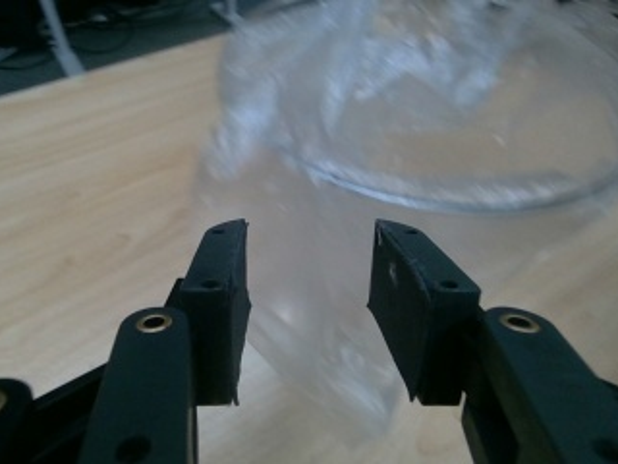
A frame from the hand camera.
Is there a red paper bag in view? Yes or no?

no

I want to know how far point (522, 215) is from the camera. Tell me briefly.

I'd estimate 34.8 cm.

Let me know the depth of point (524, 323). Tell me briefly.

It's 7.1 cm away.

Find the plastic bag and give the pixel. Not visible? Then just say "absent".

(323, 319)

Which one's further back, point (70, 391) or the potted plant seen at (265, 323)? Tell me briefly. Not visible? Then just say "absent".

absent

